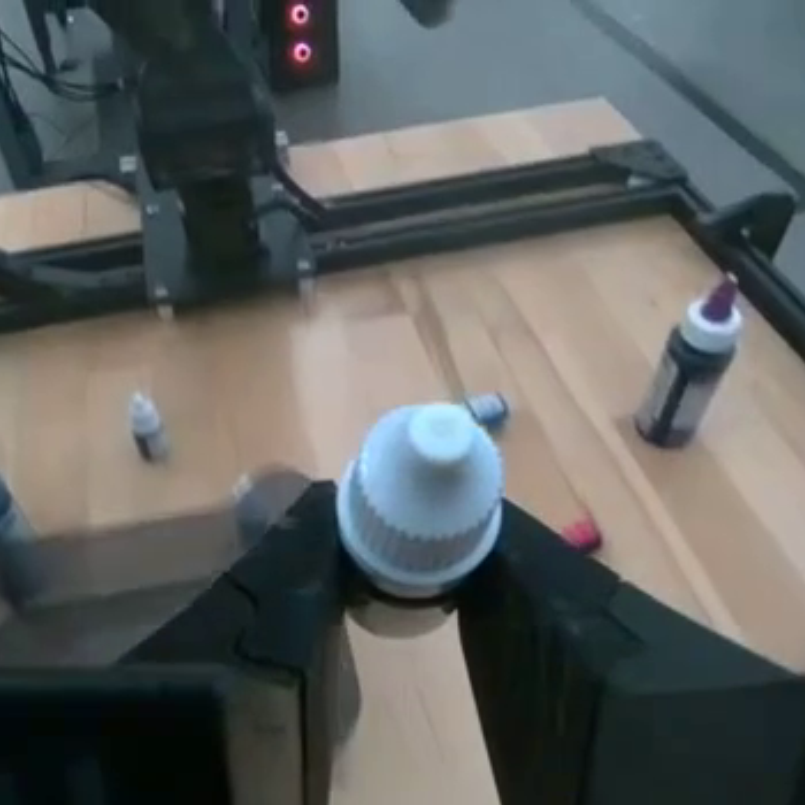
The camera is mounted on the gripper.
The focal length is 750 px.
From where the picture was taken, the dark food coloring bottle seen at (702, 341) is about 40.4 cm away.
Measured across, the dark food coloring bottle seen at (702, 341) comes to 3.3 cm.
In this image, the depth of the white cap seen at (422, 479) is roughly 7.2 cm.
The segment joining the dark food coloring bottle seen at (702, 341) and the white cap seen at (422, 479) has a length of 38.9 cm.
